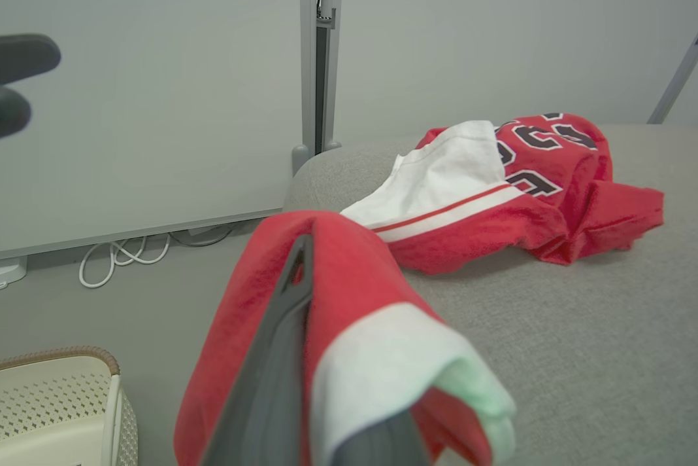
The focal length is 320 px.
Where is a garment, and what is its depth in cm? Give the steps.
Position in the image: (508, 185)
Edges: (346, 208), (618, 183)
Apparent size = √((618 − 346)² + (208 − 183)²) = 273 px
Real size ≈ 20.5 cm
Depth = focal length × real size ÷ apparent size = 320 × 20.5 ÷ 273 = 24.0 cm
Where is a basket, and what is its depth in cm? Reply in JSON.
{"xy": [32, 409], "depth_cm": 42.9}
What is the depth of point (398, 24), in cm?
62.3
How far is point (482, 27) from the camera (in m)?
0.67
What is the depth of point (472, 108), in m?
0.79
